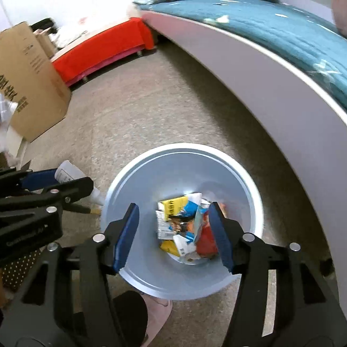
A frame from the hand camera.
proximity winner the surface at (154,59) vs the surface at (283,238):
the surface at (283,238)
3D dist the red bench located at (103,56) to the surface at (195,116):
93 centimetres
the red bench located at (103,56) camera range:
90 centimetres
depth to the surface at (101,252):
7 centimetres
